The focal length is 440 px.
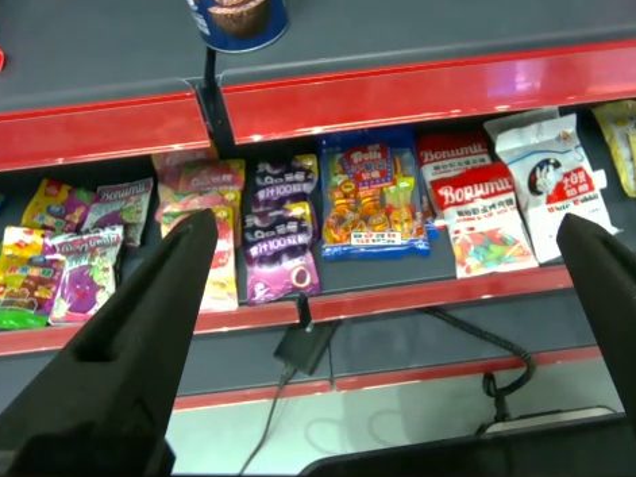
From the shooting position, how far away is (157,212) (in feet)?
2.508

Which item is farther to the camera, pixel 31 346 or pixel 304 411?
pixel 304 411

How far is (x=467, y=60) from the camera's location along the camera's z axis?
28.9 cm

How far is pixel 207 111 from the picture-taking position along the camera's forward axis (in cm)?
31.5

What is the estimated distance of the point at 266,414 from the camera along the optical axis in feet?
3.702

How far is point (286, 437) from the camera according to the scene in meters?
1.108

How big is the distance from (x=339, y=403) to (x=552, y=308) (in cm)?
57.8

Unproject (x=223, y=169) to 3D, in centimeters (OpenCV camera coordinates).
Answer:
(-15.7, -11.6, 76.8)

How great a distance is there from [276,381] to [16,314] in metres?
0.511

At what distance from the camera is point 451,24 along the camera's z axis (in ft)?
1.003

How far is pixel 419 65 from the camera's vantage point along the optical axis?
290mm

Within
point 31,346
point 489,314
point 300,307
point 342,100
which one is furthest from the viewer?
point 489,314

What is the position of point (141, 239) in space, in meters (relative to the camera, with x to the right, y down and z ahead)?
(-0.292, 0.003, 0.764)

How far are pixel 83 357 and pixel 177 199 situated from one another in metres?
0.709

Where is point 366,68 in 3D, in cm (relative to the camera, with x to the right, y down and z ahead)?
(3.3, -11.3, 29.3)

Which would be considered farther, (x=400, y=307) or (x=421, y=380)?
(x=421, y=380)

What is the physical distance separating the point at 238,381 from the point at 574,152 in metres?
0.828

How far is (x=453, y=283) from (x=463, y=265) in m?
0.031

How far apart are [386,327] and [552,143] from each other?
55.2cm

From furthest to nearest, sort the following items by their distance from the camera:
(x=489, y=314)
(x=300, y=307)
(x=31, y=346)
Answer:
(x=489, y=314) > (x=31, y=346) > (x=300, y=307)

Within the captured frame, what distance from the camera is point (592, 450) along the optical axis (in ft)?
0.751

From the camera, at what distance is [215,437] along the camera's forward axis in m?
1.119

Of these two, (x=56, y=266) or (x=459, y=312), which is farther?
(x=459, y=312)
